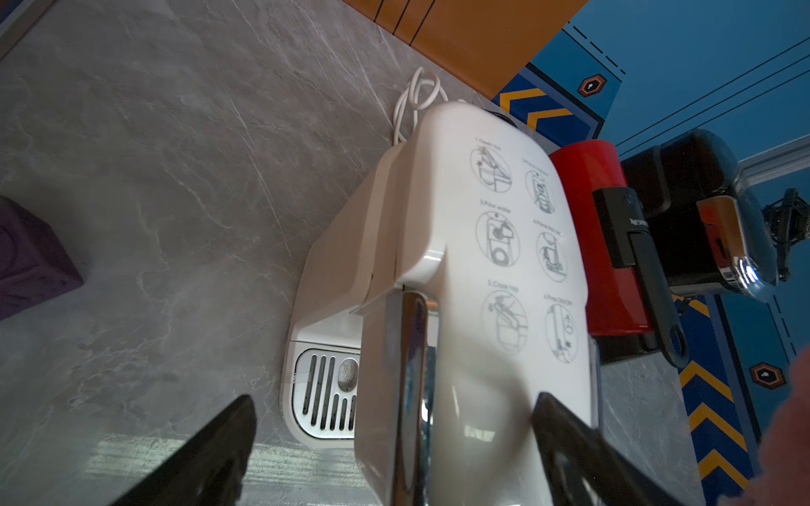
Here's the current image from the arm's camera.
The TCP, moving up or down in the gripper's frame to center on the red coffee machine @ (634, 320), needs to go 73mm down.
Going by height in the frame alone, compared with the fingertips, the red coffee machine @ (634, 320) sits higher.
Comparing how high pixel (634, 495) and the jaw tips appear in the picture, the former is lower.
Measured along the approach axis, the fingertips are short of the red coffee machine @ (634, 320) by 128mm.
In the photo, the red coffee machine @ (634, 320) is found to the right of the gripper.
